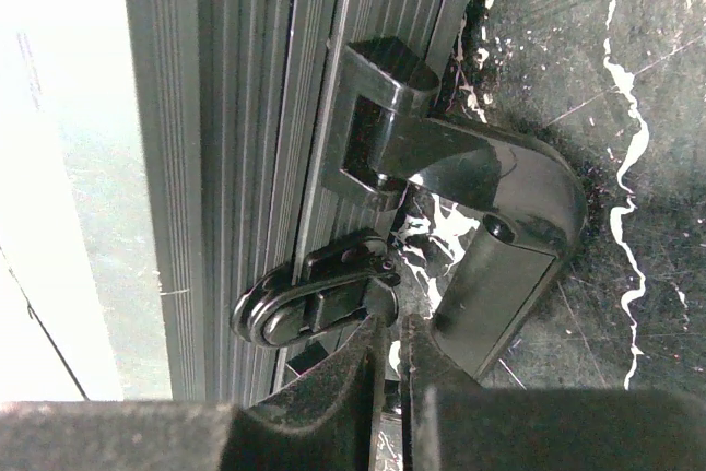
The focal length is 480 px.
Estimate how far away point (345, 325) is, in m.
0.160
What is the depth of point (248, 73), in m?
0.086
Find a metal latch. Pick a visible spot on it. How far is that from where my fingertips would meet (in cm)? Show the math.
Where the fingertips would meet: pixel (390, 323), depth: about 14.9 cm
Metal latch: pixel (286, 311), depth: about 13.6 cm
Ahead = object depth - fingertip depth = 13.6 - 14.9 = -1.3 cm
Right of the fingertips: about -2.9 cm
Down from the fingertips: about -0.5 cm
Distance = sqrt(ahead^2 + right^2 + down^2) = sqrt((-1.3)^2 + (-2.9)^2 + (-0.5)^2) = 3.2 cm
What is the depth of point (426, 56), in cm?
11.9
